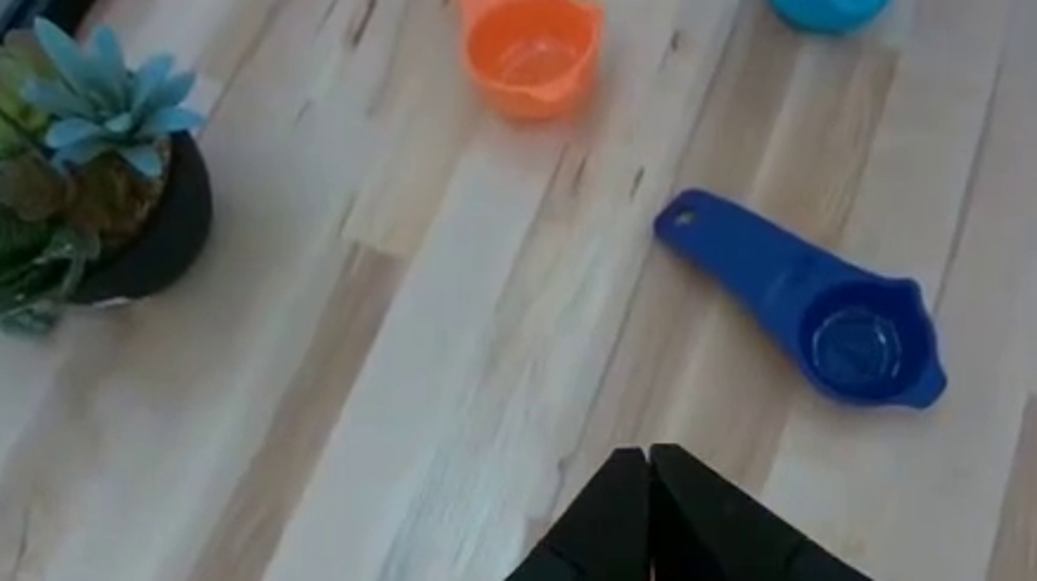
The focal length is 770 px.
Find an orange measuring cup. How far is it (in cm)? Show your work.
Position in the image: (532, 27)
Endpoints: (464, 31), (601, 12)
Size in the image = √((601 - 464)² + (31 - 12)²) = 138 px
Physical size ≈ 6.3 cm
Distance = focal length · physical size / size in the image = 770 · 6.3 / 138 = 35.2 cm
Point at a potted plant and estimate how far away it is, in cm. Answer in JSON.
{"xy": [41, 207], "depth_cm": 25.4}
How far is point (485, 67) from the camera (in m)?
0.356
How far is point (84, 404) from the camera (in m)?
0.339
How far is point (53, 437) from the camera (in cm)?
33.5
